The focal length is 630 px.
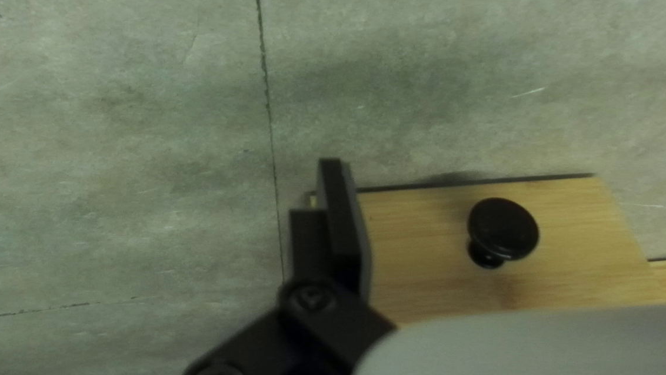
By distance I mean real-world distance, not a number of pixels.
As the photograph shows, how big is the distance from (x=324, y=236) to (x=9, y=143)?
0.176 meters

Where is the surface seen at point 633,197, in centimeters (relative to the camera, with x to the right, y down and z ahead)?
(16.9, 0.5, 37.8)

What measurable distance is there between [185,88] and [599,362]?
18.9 cm

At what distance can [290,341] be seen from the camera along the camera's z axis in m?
0.105

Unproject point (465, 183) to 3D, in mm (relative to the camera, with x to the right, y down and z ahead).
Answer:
(67, -2, 333)

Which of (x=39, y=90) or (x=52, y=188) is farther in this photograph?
(x=52, y=188)

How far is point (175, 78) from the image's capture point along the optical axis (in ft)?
0.752

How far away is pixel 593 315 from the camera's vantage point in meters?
0.085

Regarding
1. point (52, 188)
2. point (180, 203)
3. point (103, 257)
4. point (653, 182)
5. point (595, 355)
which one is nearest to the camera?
point (595, 355)

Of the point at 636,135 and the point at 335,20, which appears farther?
the point at 636,135

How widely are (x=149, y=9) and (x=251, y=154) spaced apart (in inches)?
3.59

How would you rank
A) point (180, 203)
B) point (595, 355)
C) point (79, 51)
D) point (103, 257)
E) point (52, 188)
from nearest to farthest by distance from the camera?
1. point (595, 355)
2. point (79, 51)
3. point (52, 188)
4. point (180, 203)
5. point (103, 257)

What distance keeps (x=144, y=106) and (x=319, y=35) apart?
0.243 ft

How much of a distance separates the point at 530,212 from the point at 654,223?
0.141 metres

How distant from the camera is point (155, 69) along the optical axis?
22.4 centimetres

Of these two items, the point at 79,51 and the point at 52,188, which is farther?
the point at 52,188

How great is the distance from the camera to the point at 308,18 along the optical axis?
0.712 feet

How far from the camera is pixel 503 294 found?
0.933 ft

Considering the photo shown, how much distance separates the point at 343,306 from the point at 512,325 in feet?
0.100

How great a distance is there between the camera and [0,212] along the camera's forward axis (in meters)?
0.283

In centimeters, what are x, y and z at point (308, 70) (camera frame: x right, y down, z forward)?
(-1.0, -4.5, 24.0)

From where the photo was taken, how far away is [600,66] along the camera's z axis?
270mm

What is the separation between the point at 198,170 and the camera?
0.281 metres
